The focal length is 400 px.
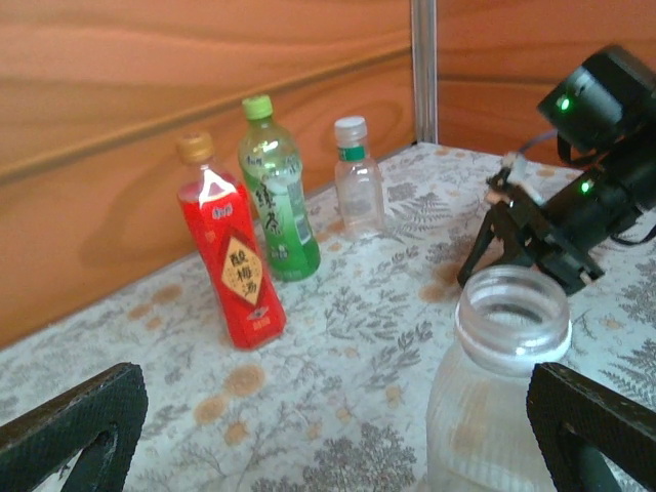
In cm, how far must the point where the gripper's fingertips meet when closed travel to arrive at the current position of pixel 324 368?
30.0

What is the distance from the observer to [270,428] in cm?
33.7

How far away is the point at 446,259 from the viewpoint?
1.634 feet

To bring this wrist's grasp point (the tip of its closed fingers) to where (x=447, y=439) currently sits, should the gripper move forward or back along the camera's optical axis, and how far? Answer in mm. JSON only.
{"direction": "forward", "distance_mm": 77}

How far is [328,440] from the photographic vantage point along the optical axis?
32.1 cm

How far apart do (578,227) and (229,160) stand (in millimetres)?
502

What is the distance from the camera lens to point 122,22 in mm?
494

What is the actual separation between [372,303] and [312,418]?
15.2cm

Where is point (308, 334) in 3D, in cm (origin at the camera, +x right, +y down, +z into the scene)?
(-2.2, 9.5, 42.5)

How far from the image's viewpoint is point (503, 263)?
349 mm

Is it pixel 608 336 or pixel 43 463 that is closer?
pixel 43 463

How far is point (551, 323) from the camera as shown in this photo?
0.460 feet

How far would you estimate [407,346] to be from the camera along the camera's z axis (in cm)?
39.1

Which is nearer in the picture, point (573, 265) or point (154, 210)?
point (573, 265)

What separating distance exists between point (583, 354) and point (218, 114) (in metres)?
0.561

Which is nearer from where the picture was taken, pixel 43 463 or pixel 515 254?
pixel 43 463

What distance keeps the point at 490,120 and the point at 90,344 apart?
2.518 feet

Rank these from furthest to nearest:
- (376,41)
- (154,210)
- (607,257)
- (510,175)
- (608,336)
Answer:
(376,41), (154,210), (607,257), (510,175), (608,336)

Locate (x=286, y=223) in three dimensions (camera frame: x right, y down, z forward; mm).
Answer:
(-49, -24, 465)

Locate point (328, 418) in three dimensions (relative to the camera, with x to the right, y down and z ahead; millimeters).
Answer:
(0, 147, 338)

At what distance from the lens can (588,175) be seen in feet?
1.098

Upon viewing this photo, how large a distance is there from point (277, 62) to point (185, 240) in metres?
0.325

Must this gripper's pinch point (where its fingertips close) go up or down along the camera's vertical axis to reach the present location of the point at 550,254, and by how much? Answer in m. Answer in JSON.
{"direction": "up", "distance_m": 0.025}

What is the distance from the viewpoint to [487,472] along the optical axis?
0.166 meters

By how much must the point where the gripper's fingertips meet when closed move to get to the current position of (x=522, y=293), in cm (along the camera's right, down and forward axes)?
(7.3, -1.4, 5.8)

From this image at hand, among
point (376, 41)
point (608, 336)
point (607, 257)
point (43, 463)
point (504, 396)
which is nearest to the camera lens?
point (43, 463)

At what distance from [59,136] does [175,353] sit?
308mm
